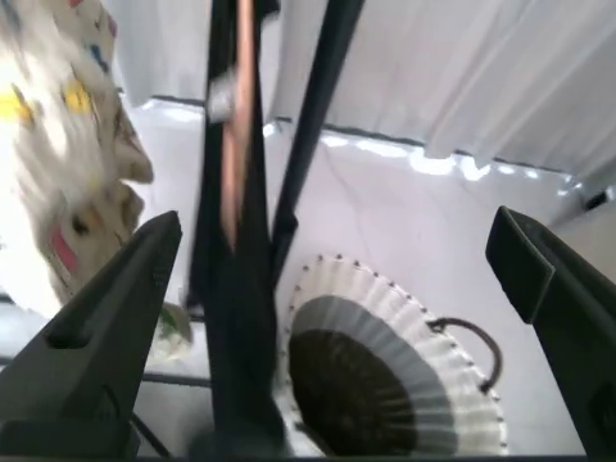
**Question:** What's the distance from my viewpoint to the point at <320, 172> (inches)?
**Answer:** Close to 55.0 in.

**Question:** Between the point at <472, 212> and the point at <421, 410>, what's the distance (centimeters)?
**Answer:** I'd say 78.0 cm.

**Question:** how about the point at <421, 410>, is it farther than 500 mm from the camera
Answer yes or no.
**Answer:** Yes.

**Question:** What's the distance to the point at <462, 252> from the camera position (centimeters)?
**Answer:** The depth is 137.5 cm.

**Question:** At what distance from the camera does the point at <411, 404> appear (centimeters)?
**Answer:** 95.2 cm or so.

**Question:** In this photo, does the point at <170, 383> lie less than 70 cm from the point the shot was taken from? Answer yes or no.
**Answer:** No.

